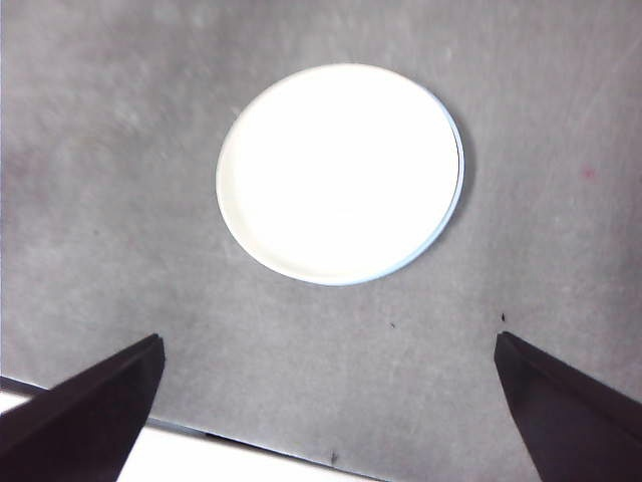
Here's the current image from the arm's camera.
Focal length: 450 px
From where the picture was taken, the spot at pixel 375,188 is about 39.7cm away.
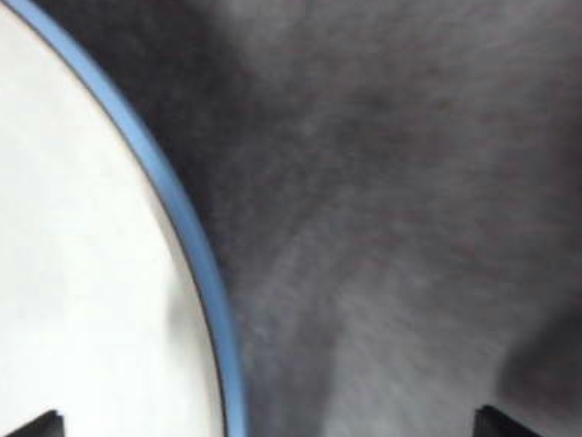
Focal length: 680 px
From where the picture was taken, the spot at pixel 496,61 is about 12.3cm away.
